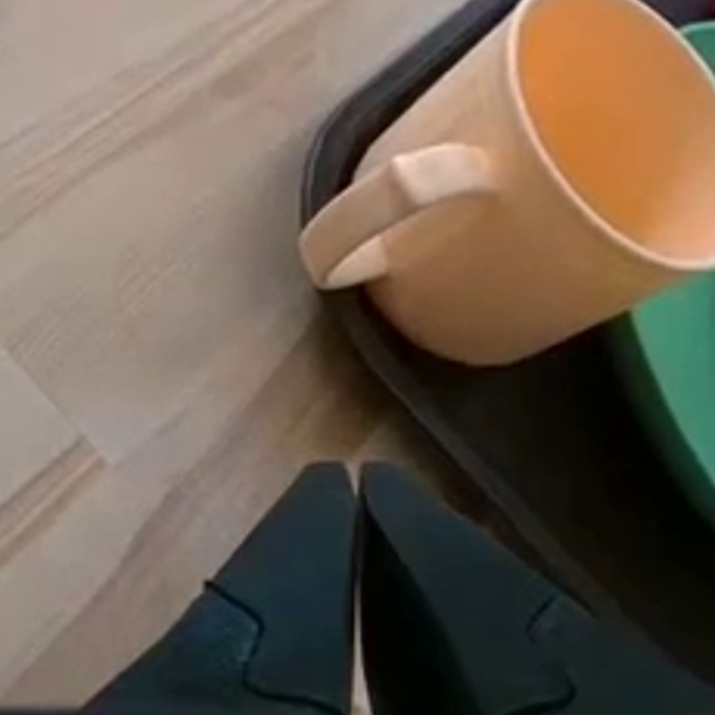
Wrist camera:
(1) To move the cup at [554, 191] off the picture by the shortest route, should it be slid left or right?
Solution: right
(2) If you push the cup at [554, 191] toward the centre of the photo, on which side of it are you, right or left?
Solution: right
